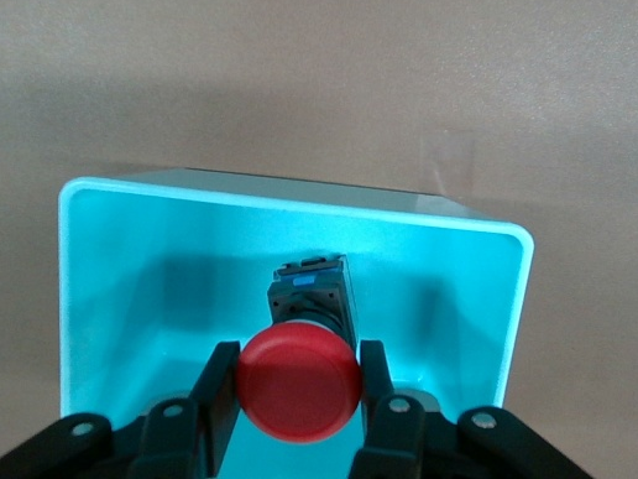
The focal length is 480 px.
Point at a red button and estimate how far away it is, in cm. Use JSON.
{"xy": [297, 376], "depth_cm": 15.0}
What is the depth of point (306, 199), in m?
0.177
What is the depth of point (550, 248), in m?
0.222
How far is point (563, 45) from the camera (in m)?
0.202
